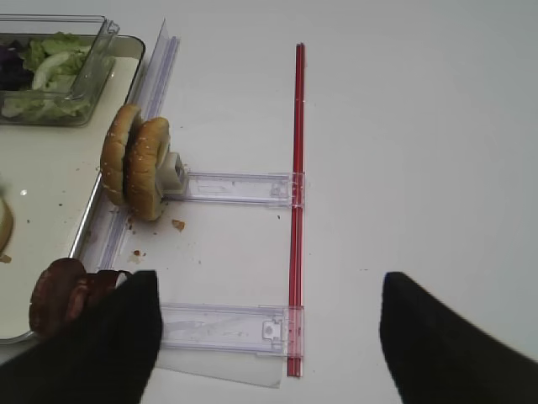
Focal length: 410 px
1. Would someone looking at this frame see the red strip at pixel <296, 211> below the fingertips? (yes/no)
No
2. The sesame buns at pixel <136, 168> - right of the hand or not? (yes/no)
No
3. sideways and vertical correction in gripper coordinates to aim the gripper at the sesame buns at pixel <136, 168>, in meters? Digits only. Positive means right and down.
-0.106, 0.031
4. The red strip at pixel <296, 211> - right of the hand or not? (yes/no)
Yes
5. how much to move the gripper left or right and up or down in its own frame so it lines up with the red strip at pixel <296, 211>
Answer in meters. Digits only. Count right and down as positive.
0.025, 0.089
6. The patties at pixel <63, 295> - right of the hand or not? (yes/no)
No
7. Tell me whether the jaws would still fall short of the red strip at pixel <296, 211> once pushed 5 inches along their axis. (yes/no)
Yes
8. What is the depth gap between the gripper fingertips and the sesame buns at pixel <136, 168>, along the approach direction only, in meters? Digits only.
0.212
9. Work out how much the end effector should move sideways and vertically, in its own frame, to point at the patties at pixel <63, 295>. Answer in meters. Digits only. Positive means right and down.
-0.139, 0.095
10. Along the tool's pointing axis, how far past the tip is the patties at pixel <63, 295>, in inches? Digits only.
5.3
